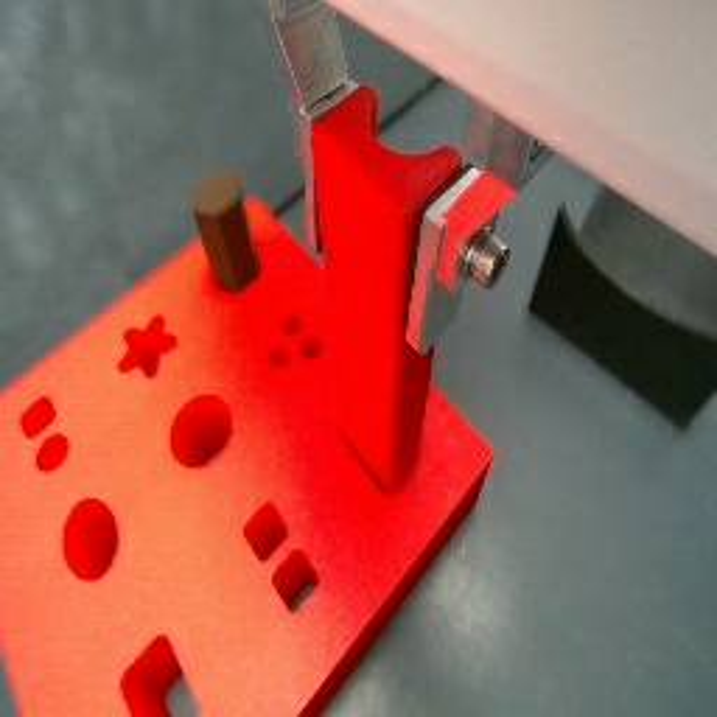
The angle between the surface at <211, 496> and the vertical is 90°.
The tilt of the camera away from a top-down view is 36°.
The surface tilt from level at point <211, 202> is 3°.
